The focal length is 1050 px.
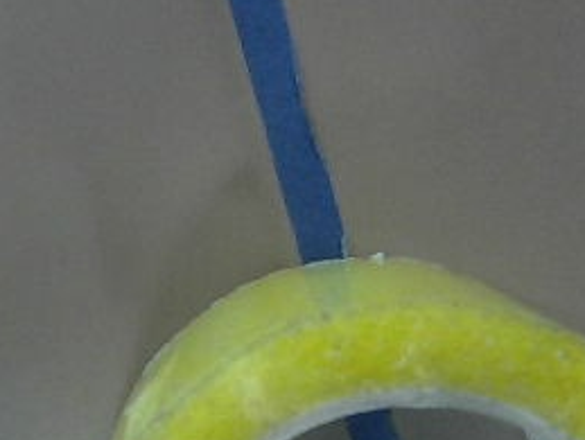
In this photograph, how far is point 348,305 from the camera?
6.96 inches

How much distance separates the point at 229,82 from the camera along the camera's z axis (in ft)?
0.699

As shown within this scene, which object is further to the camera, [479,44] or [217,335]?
[479,44]

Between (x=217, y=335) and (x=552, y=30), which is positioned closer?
(x=217, y=335)

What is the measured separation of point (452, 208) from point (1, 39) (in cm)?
9.7

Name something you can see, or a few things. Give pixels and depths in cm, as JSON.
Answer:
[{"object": "tape", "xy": [398, 359], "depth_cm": 17.3}]

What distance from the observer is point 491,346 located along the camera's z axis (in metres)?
0.174

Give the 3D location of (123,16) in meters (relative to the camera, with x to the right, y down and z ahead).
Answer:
(-0.034, -0.041, 0.210)

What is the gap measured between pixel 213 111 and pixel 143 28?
2.2cm

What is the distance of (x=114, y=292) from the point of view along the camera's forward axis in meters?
0.215

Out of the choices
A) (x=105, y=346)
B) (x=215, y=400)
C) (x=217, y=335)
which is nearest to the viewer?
(x=215, y=400)

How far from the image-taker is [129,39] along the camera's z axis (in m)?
0.210

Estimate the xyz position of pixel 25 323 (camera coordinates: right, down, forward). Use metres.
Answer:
(-0.055, 0.022, 0.214)

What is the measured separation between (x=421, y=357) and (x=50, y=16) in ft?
0.326

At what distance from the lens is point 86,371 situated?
217mm

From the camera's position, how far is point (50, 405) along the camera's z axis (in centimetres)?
21.7

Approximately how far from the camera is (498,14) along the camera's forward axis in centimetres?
21.7

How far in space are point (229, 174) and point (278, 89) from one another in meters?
0.020
